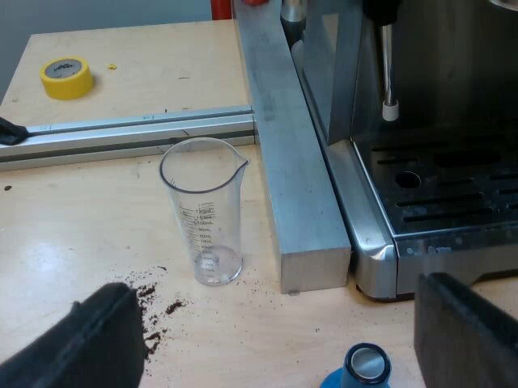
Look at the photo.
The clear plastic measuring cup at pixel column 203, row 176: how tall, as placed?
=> approx. 114 mm
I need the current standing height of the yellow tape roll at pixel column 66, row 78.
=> approx. 26 mm
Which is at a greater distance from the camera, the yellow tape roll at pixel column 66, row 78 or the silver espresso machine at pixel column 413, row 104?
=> the yellow tape roll
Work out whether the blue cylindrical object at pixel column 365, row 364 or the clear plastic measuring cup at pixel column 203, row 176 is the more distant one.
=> the clear plastic measuring cup
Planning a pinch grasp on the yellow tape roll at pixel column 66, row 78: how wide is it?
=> approx. 53 mm
